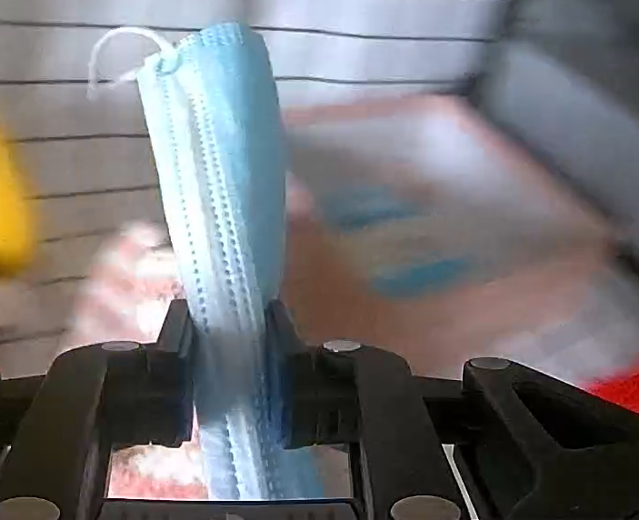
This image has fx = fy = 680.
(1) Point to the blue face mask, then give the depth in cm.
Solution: (223, 189), 12.8 centimetres
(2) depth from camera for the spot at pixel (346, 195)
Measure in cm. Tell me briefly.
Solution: Looks like 41.5 centimetres.
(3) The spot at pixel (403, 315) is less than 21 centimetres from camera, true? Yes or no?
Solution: no
